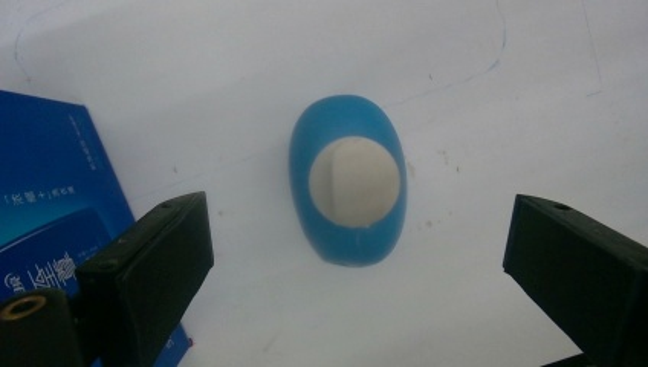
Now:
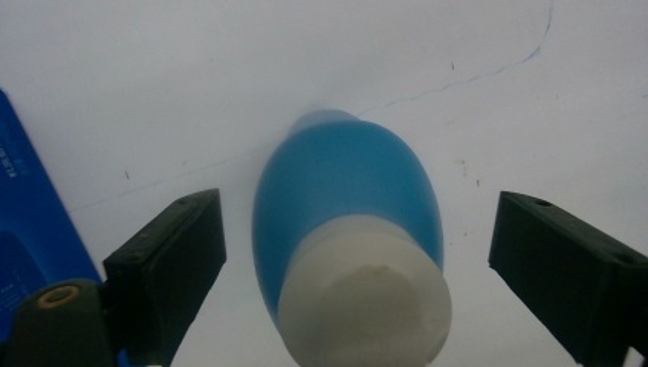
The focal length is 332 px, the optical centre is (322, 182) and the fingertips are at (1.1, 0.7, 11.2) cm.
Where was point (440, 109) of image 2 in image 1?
[422, 109]
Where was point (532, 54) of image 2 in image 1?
[493, 65]
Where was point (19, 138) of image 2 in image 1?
[95, 141]
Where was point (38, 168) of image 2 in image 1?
[108, 165]
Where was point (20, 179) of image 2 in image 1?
[97, 172]
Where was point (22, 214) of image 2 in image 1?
[99, 196]
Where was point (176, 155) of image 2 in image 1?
[214, 152]
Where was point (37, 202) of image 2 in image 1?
[108, 189]
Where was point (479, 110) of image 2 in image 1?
[453, 110]
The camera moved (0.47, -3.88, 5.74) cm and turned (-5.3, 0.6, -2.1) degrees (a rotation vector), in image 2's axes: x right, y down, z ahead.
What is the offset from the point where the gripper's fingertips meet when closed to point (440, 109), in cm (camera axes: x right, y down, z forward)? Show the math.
Same point in image 1: (422, 109)
Lens distortion: small
Corrected for the turn = (422, 109) rotated by (5.3, -0.6, 2.1) degrees = (424, 80)
Disparity in y = 80 − 109 = -29 px
Pixels from centre = 80 − 182 = -102 px
Depth = (focal length × move down − pixels from centre × move ahead) ÷ disparity = (332 × (-3.88) − (-102) × 5.74) ÷ (-29) = (-1288.16 − (-585.48)) ÷ (-29) = -702.68 ÷ (-29) = 24.2 cm
Right of the camera = (x − centre x) × depth ÷ focal length = (440 − 322) × 24.2 ÷ 332 = 8.6 cm
Down from the camera = (y − centre y) × depth ÷ focal length = (109 − 182) × 24.2 ÷ 332 = -5.3 cm
Offset = (right, down, depth) − fingertips = (8.6, -5.3, 24.2) − (1.1, 0.7, 11.2) = (7.5, -6.0, 13.0) cm
Between the fingers? no
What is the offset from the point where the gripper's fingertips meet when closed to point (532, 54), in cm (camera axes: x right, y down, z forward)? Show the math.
Same point in image 1: (493, 65)
Lens distortion: small
Corrected for the turn = (493, 65) rotated by (5.3, -0.6, 2.1) degrees = (500, 37)
Disparity in x = 500 − 532 = -32 px
Pixels from centre = 500 − 322 = 178 px
Depth = (focal length × move right − pixels from centre × move ahead) ÷ disparity = (332 × 0.47 − 178 × 5.74) ÷ (-32) = (156.04 − 1021.72) ÷ (-32) = -865.68 ÷ (-32) = 27.1 cm
Right of the camera ≈ 17.4 cm
Down from the camera ≈ -10.6 cm
Offset = (right, down, depth) − fingertips = (17.4, -10.6, 27.1) − (1.1, 0.7, 11.2) = (16.3, -11.3, 15.9) cm
Between the fingers? no
